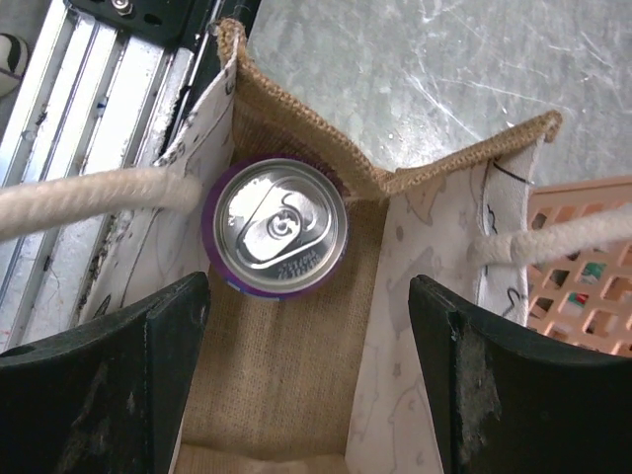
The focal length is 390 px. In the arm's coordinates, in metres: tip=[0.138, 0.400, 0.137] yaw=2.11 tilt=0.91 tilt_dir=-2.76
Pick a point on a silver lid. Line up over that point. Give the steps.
Silver lid: at (279, 216)
Going straight down, the gripper lands at: (310, 275)
Error right in the image ≈ -0.013 m
Error up in the image ≈ 0.024 m
Image right, in the arm's axes = (cos(yaw), sin(yaw)) = (cos(2.11), sin(2.11)) = (-0.513, 0.858)
Image up, in the arm's axes = (-sin(yaw), cos(yaw)) = (-0.858, -0.513)
Move = error right × image right + error up × image up = -0.013 × (-0.513, 0.858) + 0.024 × (-0.858, -0.513) = (-0.014, -0.023) m
Goal = tip + move = (0.138, 0.400) + (-0.014, -0.023) = (0.124, 0.377) m
Length of the move = √((-0.014)² + (-0.023)²) = 0.027 m
Lined up before moving (within 0.02 m)? 0.027 ≥ 0.02, so no
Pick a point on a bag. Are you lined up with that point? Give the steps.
Bag: at (273, 389)
Going straight down, the gripper lands at: (310, 275)
Error right in the image ≈ -0.007 m
Error up in the image ≈ -0.089 m
Image right, in the arm's axes = (cos(yaw), sin(yaw)) = (cos(2.11), sin(2.11)) = (-0.513, 0.858)
Image up, in the arm's axes = (-sin(yaw), cos(yaw)) = (-0.858, -0.513)
Move = error right × image right + error up × image up = -0.007 × (-0.513, 0.858) + (-0.089) × (-0.858, -0.513) = (0.080, 0.040) m
Goal = tip + move = (0.138, 0.400) + (0.080, 0.040) = (0.218, 0.440) m
Length of the move = √(0.080² + 0.040²) = 0.089 m
Lined up (within 0.02 m)? 0.089 ≥ 0.02, so no
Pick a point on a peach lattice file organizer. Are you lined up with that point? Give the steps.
Peach lattice file organizer: at (580, 293)
Going straight down, the gripper lands at: (310, 275)
Error right in the image ≈ 0.158 m
Error up in the image ≈ -0.016 m
Image right, in the arm's axes = (cos(yaw), sin(yaw)) = (cos(2.11), sin(2.11)) = (-0.513, 0.858)
Image up, in the arm's axes = (-sin(yaw), cos(yaw)) = (-0.858, -0.513)
Move = error right × image right + error up × image up = 0.158 × (-0.513, 0.858) + (-0.016) × (-0.858, -0.513) = (-0.067, 0.144) m
Goal = tip + move = (0.138, 0.400) + (-0.067, 0.144) = (0.071, 0.544) m
Length of the move = √((-0.067)² + 0.144²) = 0.159 m
Lined up (within 0.02 m)? 0.159 ≥ 0.02, so no
